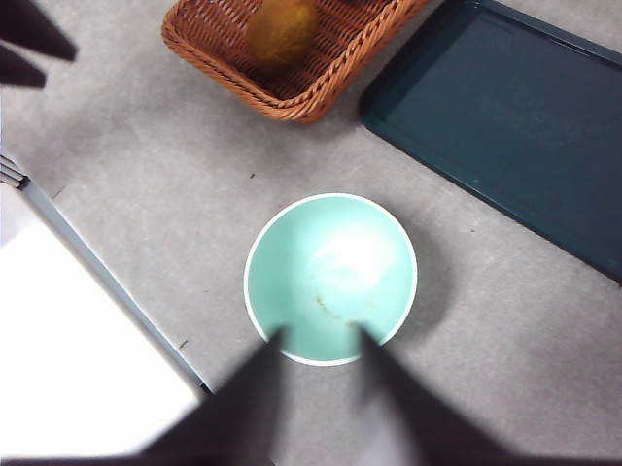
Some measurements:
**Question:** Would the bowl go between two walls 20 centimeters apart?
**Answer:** Yes

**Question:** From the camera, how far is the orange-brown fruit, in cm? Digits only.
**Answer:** 37.9

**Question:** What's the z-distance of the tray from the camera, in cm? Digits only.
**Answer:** 35.5

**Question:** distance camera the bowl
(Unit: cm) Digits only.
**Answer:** 35.1

